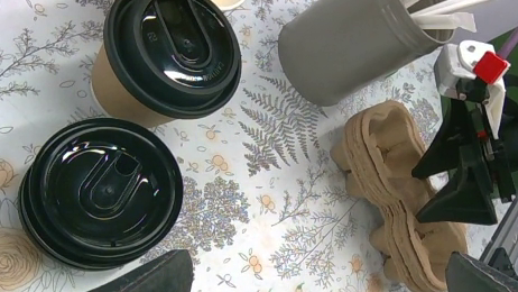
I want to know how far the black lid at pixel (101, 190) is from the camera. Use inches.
11.1
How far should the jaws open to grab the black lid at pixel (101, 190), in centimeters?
9.6
